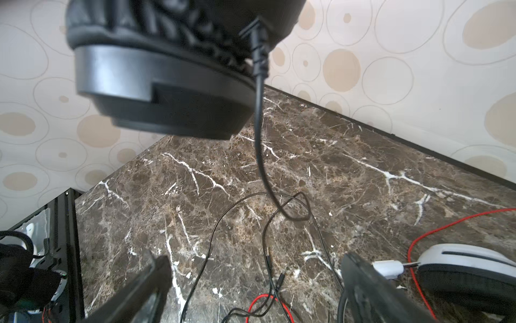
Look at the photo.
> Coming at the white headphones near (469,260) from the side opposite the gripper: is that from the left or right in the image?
right
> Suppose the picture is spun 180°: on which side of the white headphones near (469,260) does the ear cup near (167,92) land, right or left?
right
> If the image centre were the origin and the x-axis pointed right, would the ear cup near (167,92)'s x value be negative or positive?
negative
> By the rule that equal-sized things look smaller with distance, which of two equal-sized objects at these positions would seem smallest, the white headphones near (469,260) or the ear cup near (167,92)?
the white headphones
